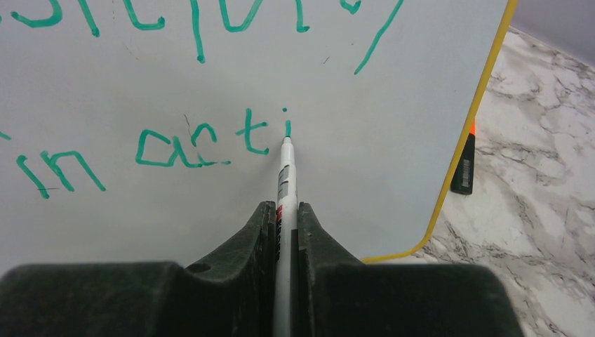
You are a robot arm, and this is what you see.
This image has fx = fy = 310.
I want to know how far the spot at pixel 308,24 is from the camera. Report lengths in inches. Tell me briefly.

Around 6.2 inches.

Estimate depth: the spot at pixel 447,97. Report lengths in inches. Tell me briefly.

About 7.8 inches from the camera.

For the spot at pixel 104,249 and the spot at pixel 263,85, how much farther from the camera is the first? Report lengths in inches. Answer in a sentence.

It's 1.6 inches farther away.

Which object lies further away from the lens, the spot at pixel 471,194 or the spot at pixel 79,210? Tell me briefly.

Probably the spot at pixel 471,194.

What depth does the camera see the spot at pixel 111,69 at? Report lengths in inches. Answer in a sentence.

The camera is 6.0 inches from the spot at pixel 111,69.

For the log: distance between the spot at pixel 447,97 and the spot at pixel 263,85? Report lengths in inches. Answer in a sentence.

They're about 4.7 inches apart.

